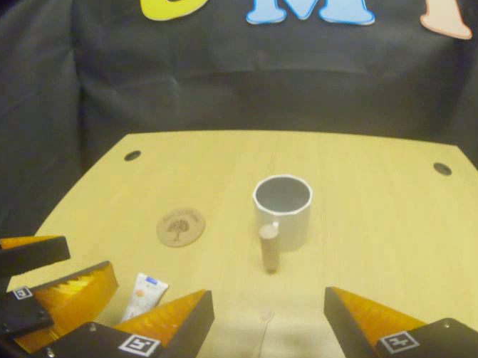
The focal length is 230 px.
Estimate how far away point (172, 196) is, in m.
0.44
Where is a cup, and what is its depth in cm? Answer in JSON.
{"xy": [284, 193], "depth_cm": 34.7}
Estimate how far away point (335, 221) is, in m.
0.38
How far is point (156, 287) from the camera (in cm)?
26.9
